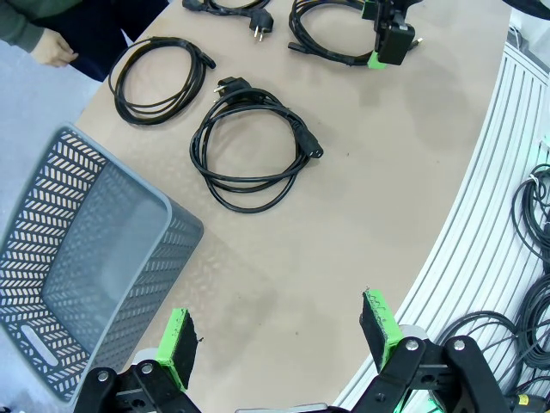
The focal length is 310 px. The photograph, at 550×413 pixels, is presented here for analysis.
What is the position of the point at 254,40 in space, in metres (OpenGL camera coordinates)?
(-0.023, 0.279, -0.449)

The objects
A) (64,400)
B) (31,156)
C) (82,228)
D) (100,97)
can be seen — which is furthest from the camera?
(31,156)

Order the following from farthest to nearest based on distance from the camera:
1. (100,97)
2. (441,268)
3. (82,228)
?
(100,97) → (82,228) → (441,268)

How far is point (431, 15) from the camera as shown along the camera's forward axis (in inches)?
17.21

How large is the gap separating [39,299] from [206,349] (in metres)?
0.31

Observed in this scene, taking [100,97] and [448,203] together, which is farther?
[100,97]

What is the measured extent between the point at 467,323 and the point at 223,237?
38.4 cm

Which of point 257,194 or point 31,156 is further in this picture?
point 31,156

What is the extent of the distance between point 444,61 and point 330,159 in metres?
0.28

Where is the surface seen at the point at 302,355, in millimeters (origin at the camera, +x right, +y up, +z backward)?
(44, -185, -375)

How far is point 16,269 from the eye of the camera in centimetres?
35.3

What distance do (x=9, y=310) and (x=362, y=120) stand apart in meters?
0.59

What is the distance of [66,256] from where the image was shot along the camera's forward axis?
16.70 inches

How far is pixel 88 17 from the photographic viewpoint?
2.035ft

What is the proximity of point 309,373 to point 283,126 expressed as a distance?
13.21 inches

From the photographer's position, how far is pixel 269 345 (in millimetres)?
380

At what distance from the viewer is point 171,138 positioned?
43.4 cm

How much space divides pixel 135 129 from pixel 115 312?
0.29m

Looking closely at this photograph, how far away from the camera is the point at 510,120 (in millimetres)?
406

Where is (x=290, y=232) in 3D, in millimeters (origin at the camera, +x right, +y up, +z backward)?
(27, -25, -398)

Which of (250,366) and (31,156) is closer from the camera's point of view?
(250,366)

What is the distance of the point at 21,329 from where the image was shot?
325mm

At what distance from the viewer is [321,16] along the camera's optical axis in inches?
17.68
